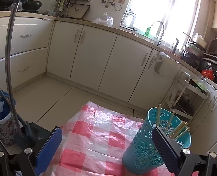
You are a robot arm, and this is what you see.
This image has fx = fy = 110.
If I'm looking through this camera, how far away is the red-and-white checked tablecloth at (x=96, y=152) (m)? 0.259
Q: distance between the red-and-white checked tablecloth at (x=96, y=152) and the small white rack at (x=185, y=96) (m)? 1.209
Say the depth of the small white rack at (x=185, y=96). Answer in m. 1.052
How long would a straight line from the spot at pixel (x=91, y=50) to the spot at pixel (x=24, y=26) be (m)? 0.733
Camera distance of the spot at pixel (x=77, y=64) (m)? 1.205
